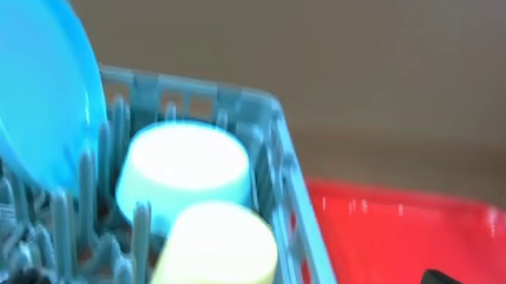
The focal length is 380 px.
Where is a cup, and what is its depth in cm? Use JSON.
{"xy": [184, 169], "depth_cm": 29.5}
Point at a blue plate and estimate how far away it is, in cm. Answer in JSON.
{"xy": [34, 73], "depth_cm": 30.9}
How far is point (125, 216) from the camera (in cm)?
31.9
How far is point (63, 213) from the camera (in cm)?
25.2
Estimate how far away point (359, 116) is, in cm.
65.2
